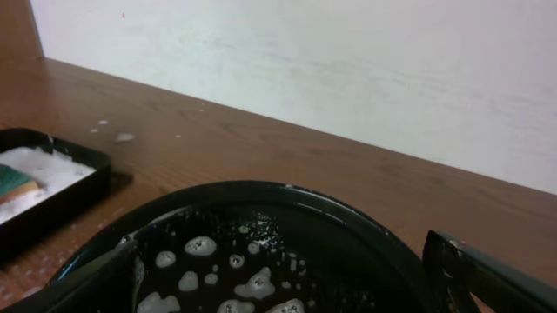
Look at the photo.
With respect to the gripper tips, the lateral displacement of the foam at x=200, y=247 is 82 mm to the left.
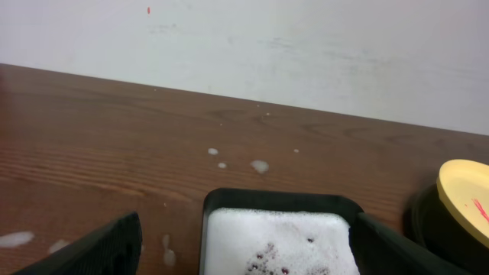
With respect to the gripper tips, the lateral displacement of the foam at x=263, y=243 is 19 mm to the right.
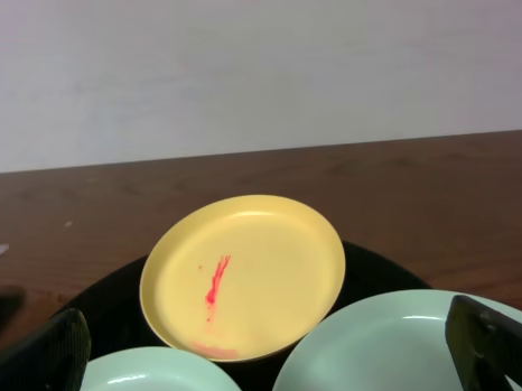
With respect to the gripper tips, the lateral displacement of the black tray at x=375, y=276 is 103 mm to the right.
